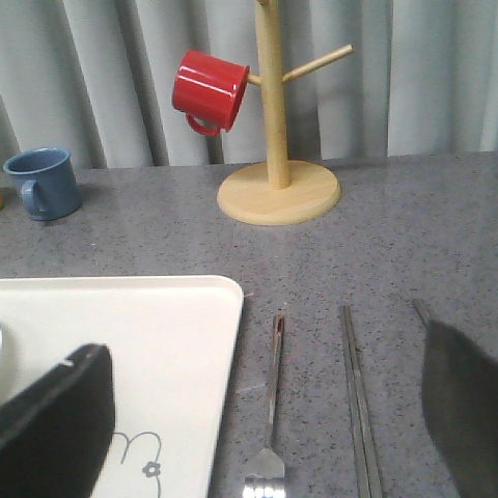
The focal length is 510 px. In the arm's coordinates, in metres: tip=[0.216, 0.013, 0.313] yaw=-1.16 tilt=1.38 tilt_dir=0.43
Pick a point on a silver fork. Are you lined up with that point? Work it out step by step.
Silver fork: at (266, 469)
Going straight down, the gripper lands: below the picture
Offset right in the picture ≈ -0.028 m
Offset up in the picture ≈ 0.116 m
Picture right, in the arm's axes = (cos(yaw), sin(yaw)) = (cos(-1.16), sin(-1.16)) = (0.399, -0.917)
Picture up, in the arm's axes = (-sin(yaw), cos(yaw)) = (0.917, 0.399)
Move = offset right · picture right + offset up · picture up = -0.028 · (0.399, -0.917) + 0.116 · (0.917, 0.399) = (0.095, 0.072) m
Target = tip + move = (0.216, 0.013) + (0.095, 0.072) = (0.311, 0.085) m
Distance to move = √(0.095² + 0.072²) = 0.119 m
Lined up (within 0.02 m)? 0.119 ≥ 0.02, so no
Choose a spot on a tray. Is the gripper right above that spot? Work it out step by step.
Tray: at (168, 329)
Going straight down, the gripper lands: below the picture
Offset right in the picture ≈ -0.109 m
Offset up in the picture ≈ 0.245 m
Picture right, in the arm's axes = (cos(yaw), sin(yaw)) = (cos(-1.16), sin(-1.16)) = (0.399, -0.917)
Picture up, in the arm's axes = (-sin(yaw), cos(yaw)) = (0.917, 0.399)
Move = offset right · picture right + offset up · picture up = -0.109 · (0.399, -0.917) + 0.245 · (0.917, 0.399) = (0.181, 0.198) m
Target = tip + move = (0.216, 0.013) + (0.181, 0.198) = (0.397, 0.211) m
Distance to move = √(0.181² + 0.198²) = 0.268 m
Lined up (within 0.02 m)? 0.268 ≥ 0.02, so no
